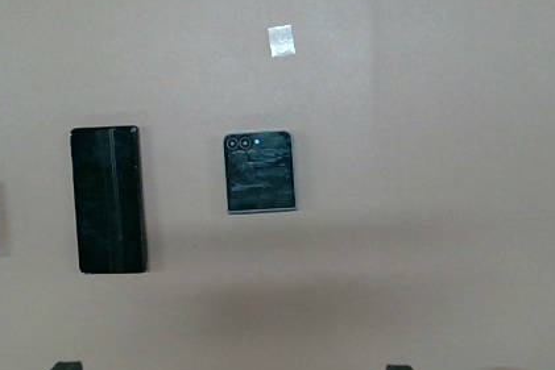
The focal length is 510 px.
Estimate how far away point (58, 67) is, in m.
0.53
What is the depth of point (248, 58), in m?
0.53
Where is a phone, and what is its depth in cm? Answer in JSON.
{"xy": [103, 152], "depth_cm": 53.4}
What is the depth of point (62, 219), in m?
0.55
